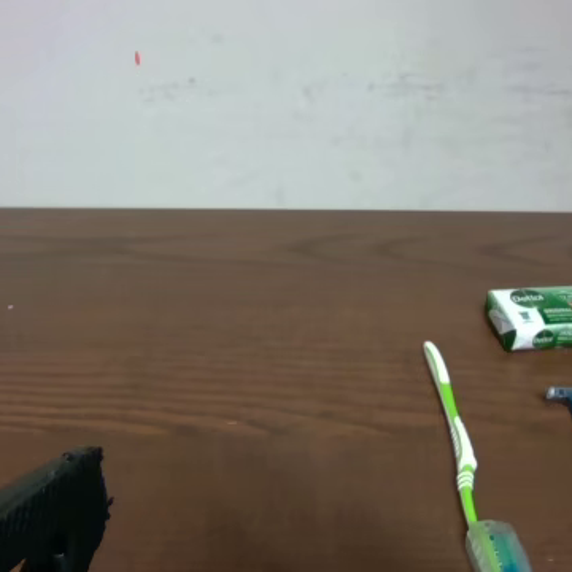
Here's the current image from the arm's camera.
Seen from the wrist camera, if the gripper carried a box over to the green-and-white Dettol soap packet near <555, 316>, which way would the gripper move, right or left?
right
If the green-and-white Dettol soap packet near <555, 316> were slid straight up to the top edge of the photo, would it still be in the right half?
yes
